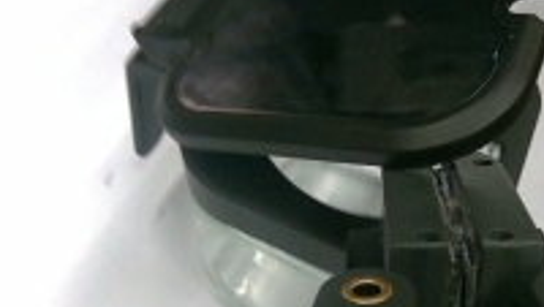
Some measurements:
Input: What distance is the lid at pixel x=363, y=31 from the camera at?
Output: 141 mm.
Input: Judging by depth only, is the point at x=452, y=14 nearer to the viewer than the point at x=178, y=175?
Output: yes
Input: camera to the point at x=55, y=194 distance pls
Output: It's about 216 mm away.
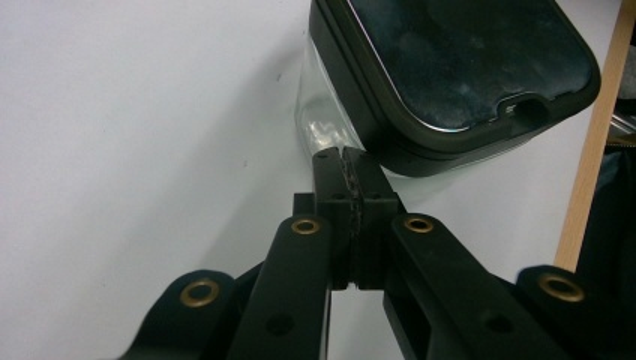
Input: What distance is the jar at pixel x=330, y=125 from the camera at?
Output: 145 mm.
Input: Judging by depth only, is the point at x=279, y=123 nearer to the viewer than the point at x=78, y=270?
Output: no
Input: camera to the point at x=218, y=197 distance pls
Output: It's about 154 mm away.
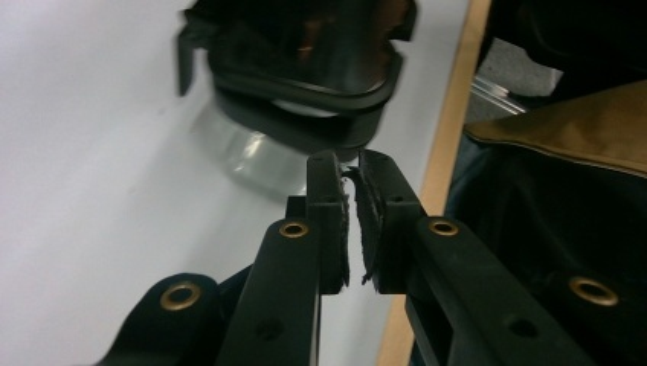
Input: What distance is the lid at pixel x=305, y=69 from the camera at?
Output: 125 mm.
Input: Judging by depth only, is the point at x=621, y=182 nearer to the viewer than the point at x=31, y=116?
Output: no
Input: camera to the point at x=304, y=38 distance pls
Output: It's about 133 mm away.
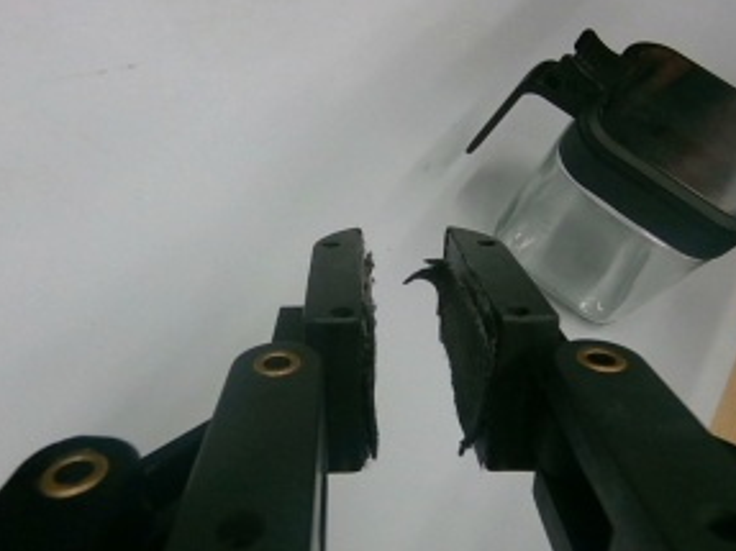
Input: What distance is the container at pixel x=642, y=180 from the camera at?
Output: 190 mm.
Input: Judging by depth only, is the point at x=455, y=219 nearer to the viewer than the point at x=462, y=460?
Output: no
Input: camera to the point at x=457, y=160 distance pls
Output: It's about 292 mm away.
